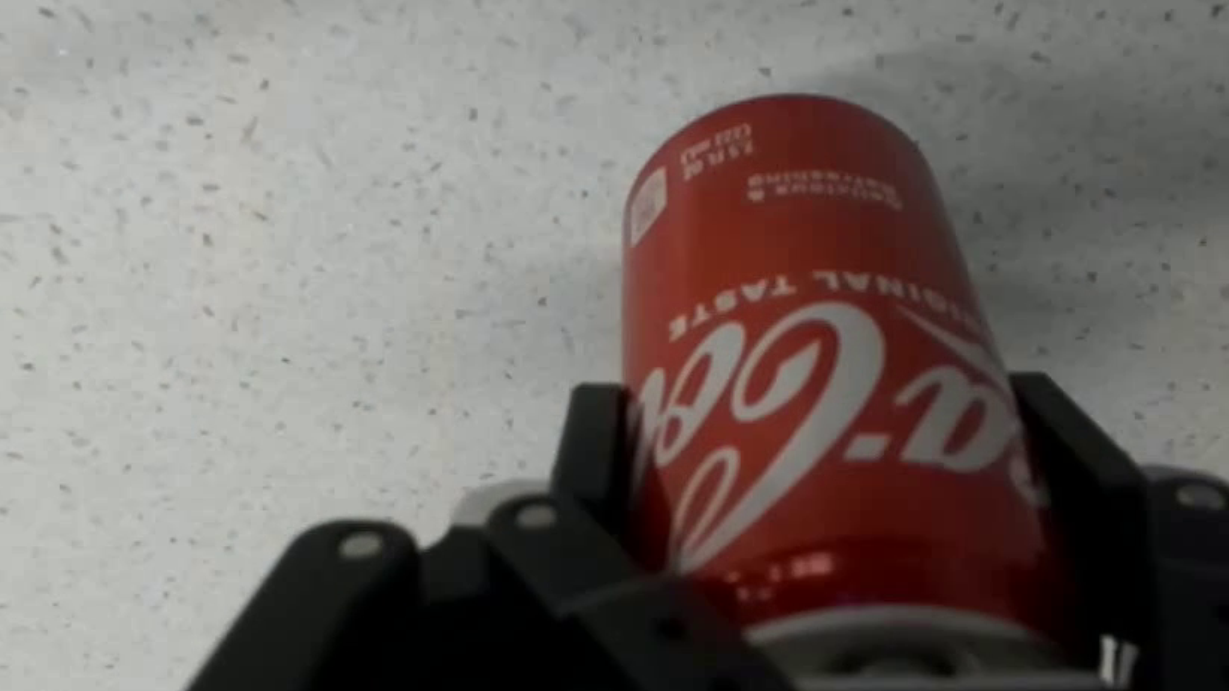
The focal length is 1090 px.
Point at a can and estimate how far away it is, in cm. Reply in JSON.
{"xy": [832, 475], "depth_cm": 12.5}
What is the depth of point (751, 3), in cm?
20.4
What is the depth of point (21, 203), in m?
0.23
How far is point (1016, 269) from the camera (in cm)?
24.0
